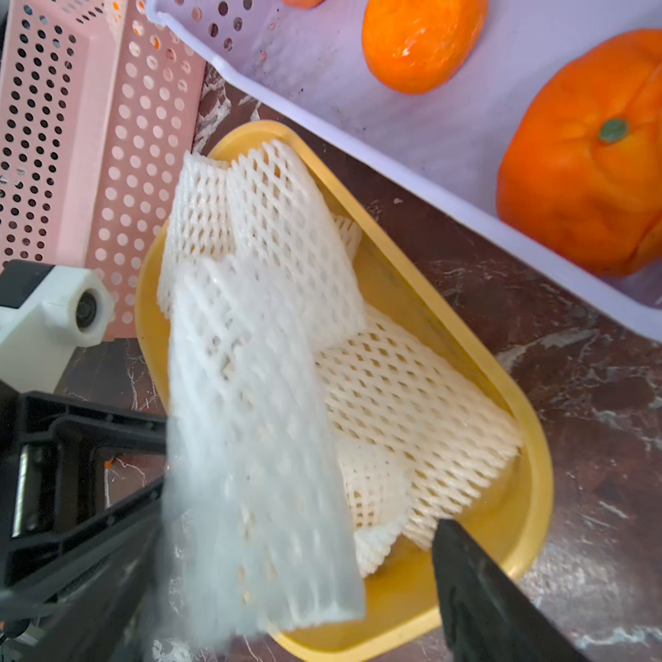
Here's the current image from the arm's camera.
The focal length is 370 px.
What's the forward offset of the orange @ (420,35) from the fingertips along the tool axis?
6.4 inches.
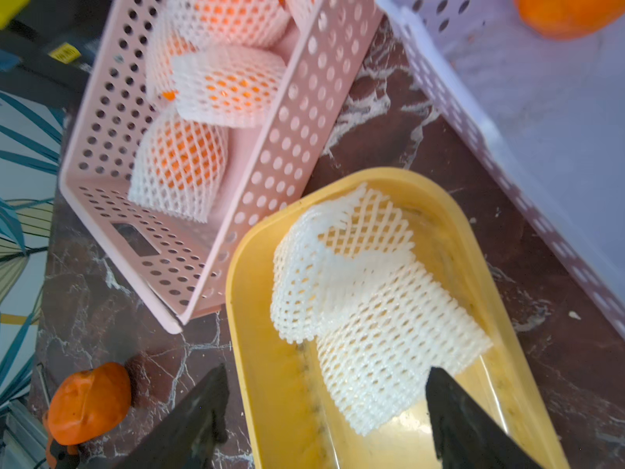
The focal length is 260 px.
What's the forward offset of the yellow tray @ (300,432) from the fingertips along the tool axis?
2.1 inches.
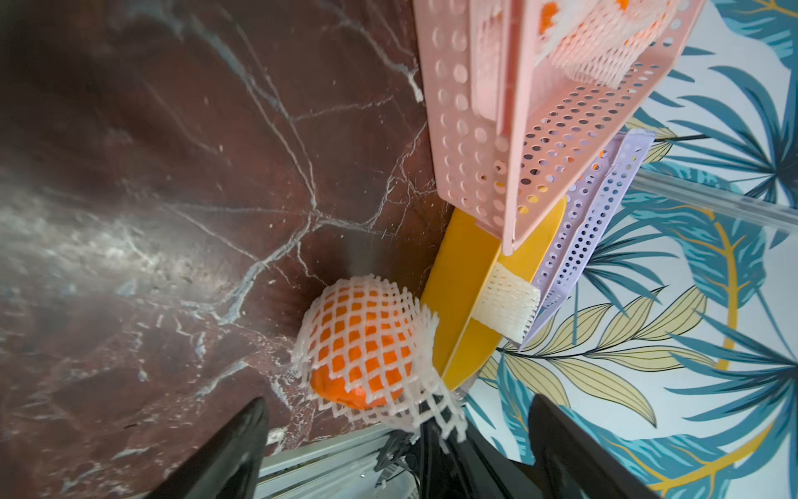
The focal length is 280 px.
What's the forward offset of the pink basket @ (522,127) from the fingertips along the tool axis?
3.3 inches.
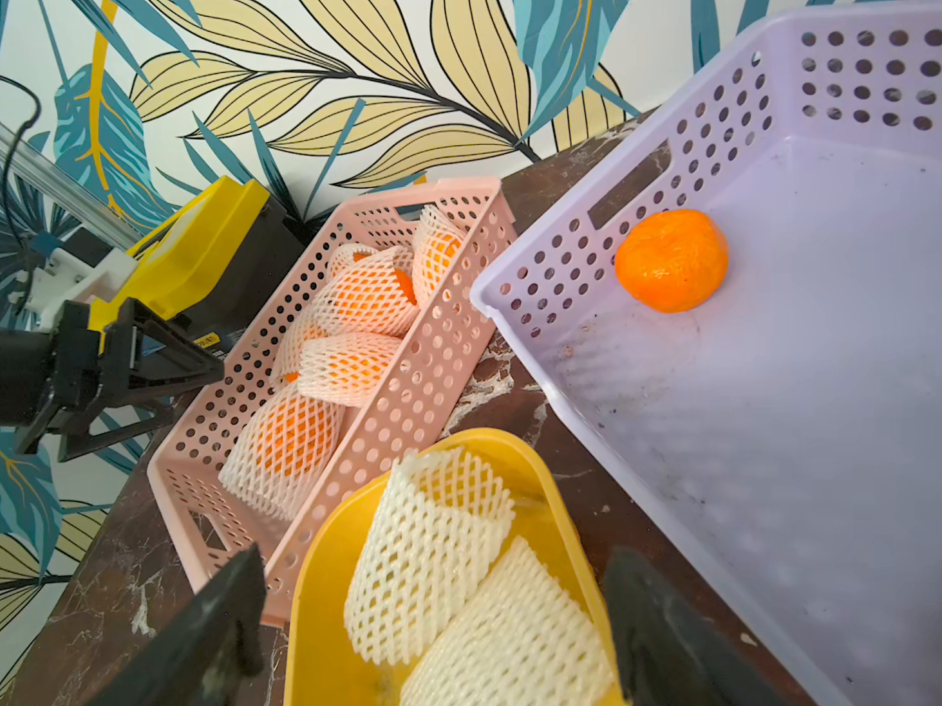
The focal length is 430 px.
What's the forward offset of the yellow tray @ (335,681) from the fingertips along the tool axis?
2.8 inches.
